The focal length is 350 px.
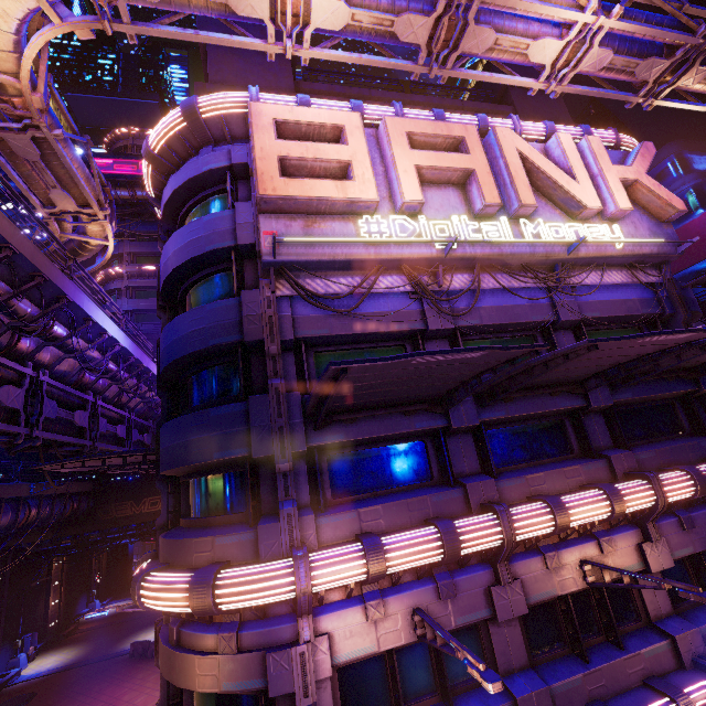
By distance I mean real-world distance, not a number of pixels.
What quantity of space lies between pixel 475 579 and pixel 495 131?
1381 cm

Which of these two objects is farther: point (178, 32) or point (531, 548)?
point (178, 32)

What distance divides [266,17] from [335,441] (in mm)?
12255

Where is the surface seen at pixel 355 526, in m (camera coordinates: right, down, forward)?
(0.07, 4.28, 8.69)

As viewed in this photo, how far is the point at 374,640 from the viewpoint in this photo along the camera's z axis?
26.3 ft

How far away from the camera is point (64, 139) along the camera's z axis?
44.7 feet

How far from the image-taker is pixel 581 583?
9469 millimetres

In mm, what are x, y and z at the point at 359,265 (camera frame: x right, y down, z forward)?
(179, -2583, 10398)

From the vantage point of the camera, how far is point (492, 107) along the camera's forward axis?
730 inches

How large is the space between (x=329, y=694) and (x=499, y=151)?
15.9m

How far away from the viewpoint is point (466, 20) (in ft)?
38.3

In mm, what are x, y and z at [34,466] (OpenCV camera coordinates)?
(-10305, 3661, 11430)

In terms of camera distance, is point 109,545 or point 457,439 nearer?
point 457,439

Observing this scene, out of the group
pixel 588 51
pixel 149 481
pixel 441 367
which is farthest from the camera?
pixel 149 481

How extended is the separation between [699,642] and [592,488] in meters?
4.79

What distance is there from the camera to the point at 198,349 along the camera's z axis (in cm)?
974

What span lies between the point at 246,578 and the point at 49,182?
16964 mm

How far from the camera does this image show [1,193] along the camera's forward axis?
37.1 meters

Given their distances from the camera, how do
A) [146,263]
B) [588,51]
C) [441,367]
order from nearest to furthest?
[441,367], [588,51], [146,263]

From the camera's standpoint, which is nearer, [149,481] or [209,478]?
[209,478]

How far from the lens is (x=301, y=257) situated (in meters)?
9.66

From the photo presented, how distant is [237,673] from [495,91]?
87.7 ft

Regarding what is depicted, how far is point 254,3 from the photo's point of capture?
32.4 feet
